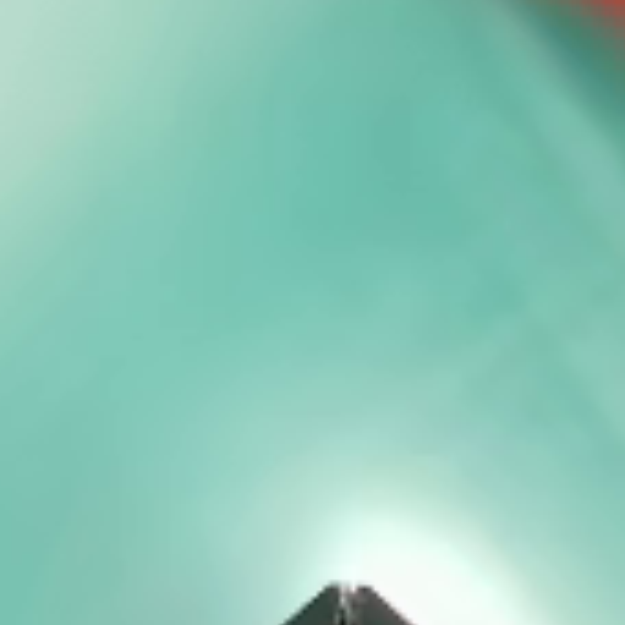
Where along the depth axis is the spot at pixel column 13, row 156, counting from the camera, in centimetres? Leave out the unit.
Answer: 42.7
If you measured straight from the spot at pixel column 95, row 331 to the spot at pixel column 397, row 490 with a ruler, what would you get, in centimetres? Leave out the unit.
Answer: 11.2
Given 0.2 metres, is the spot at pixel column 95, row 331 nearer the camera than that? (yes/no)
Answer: No
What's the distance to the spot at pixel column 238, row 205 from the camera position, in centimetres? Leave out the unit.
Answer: 40.3
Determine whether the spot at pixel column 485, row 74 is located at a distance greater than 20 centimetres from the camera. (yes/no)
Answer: Yes
